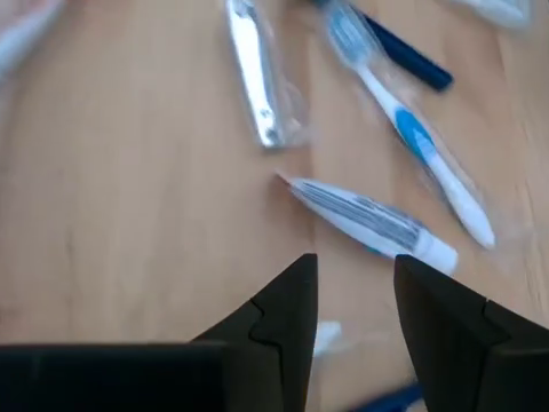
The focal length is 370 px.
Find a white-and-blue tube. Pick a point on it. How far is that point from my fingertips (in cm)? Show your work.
Where the fingertips would meet: at (358, 274), depth: about 11.0 cm
White-and-blue tube: at (373, 223), depth: about 17.3 cm
Forward = object depth - fingertip depth = 17.3 - 11.0 = 6.3 cm
Right of the fingertips: about 1.3 cm
Down from the fingertips: about -1.2 cm
Distance = sqrt(forward^2 + right^2 + down^2) = sqrt(6.3^2 + 1.3^2 + (-1.2)^2) = 6.5 cm
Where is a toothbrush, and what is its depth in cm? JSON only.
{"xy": [414, 131], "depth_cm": 20.5}
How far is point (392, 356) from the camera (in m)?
0.180
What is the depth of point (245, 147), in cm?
18.6
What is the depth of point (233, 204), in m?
0.177
